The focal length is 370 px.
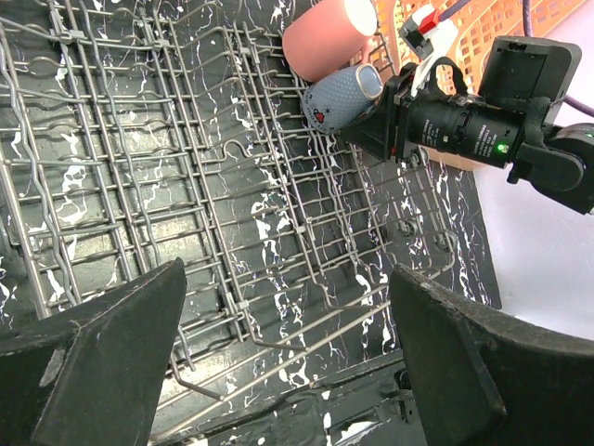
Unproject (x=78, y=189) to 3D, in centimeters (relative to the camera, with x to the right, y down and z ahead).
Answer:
(-18.3, -3.1, 31.1)

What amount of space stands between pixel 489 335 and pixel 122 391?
0.09 metres

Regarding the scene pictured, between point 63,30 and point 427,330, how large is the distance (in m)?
0.39

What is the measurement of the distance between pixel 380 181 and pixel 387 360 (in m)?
0.26

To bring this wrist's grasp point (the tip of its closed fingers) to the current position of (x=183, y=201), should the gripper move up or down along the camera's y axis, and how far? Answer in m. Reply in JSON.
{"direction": "up", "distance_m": 0.044}

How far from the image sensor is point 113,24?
36.4 centimetres

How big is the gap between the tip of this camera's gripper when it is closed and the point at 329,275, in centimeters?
32.5

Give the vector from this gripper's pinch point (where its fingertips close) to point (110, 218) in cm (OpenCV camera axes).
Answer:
(-15.7, -2.5, 17.1)

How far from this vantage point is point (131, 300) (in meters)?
0.10

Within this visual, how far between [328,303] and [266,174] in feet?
0.56

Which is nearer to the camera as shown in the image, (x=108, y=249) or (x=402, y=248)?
(x=108, y=249)

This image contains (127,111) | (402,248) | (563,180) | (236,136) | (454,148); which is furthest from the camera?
(402,248)

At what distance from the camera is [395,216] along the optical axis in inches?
22.43

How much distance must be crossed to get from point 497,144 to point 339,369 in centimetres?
30.8

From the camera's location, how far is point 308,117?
0.49m

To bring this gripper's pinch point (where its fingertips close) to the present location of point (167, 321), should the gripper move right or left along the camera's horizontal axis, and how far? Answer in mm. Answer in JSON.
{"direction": "left", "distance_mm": 41}

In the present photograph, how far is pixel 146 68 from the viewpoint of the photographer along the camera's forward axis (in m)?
0.37

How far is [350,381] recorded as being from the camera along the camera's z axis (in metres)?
0.46

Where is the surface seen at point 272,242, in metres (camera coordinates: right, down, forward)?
(-0.021, 0.020, 0.425)

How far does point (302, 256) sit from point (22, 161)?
0.960 feet

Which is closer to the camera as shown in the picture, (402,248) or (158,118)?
(158,118)

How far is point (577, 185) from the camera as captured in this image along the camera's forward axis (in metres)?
0.32

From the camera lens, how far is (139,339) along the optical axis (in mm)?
105

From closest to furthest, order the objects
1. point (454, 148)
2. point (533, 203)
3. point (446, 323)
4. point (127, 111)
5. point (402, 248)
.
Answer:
1. point (446, 323)
2. point (127, 111)
3. point (454, 148)
4. point (402, 248)
5. point (533, 203)

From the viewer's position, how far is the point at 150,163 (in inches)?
14.14

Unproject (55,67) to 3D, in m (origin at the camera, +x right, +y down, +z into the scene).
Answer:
(-0.212, -0.142, 0.324)

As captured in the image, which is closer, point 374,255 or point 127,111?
point 127,111
